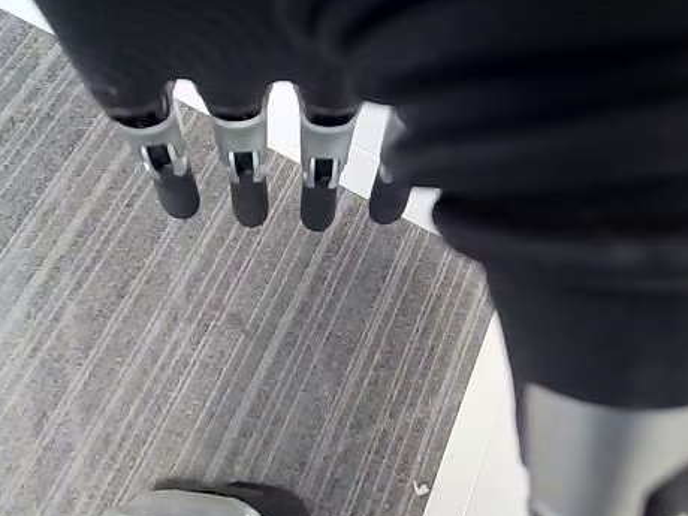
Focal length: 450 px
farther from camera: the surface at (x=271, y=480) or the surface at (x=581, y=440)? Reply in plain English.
That would be the surface at (x=271, y=480).
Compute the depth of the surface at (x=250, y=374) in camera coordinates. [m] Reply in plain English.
The depth is 0.604 metres.
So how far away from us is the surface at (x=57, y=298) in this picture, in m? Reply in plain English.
0.568 metres, roughly.
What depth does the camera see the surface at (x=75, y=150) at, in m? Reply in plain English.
Somewhere near 0.622 metres.
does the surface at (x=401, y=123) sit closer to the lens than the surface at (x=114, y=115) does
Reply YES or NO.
YES
